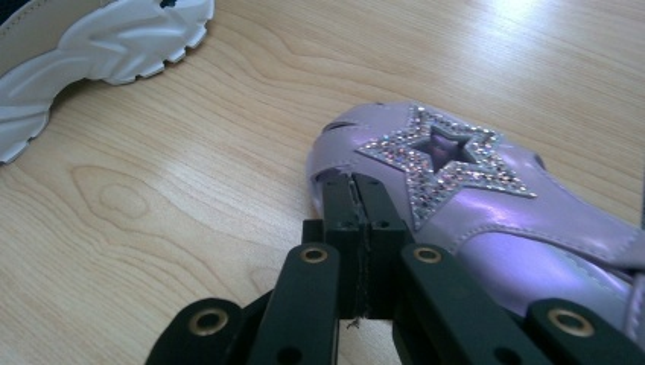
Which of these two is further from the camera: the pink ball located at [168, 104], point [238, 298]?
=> Not in the image
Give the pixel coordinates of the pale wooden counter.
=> [189, 175]
